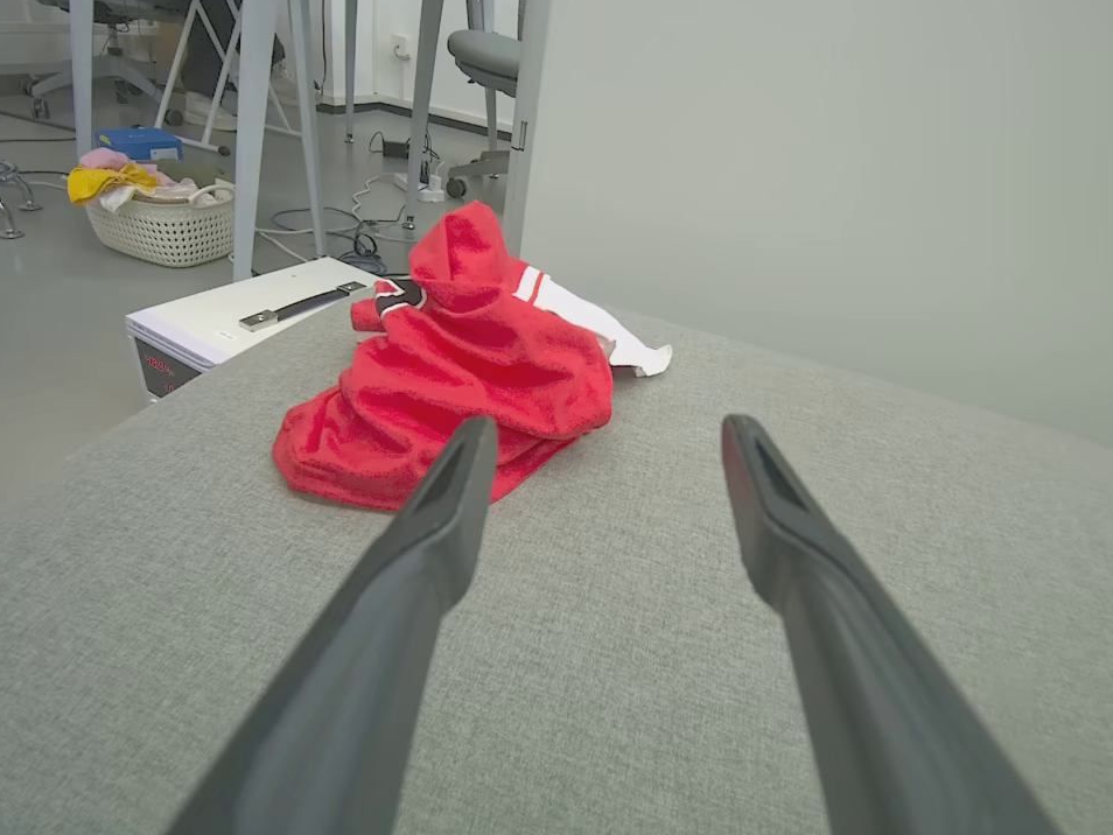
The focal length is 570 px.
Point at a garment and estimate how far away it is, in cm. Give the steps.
Location: (474, 355)
Edge pixels: (321, 496), (539, 308)
Span in pixels = sqrt((539 - 321)^2 + (496 - 308)^2) = 288 px
True span: about 13.5 cm
Distance from the camera = focal length * true span / span in pixels = 570 * 13.5 / 288 = 26.7 cm
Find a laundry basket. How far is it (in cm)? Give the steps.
Location: (168, 232)
Edge pixels: (159, 203), (159, 263)
Span in pixels = 263 - 203 = 60 px
True span: about 12.2 cm
Distance from the camera = focal length * true span / span in pixels = 570 * 12.2 / 60 = 115.9 cm
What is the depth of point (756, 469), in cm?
8.9
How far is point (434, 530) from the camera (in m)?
0.078
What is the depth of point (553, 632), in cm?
22.7
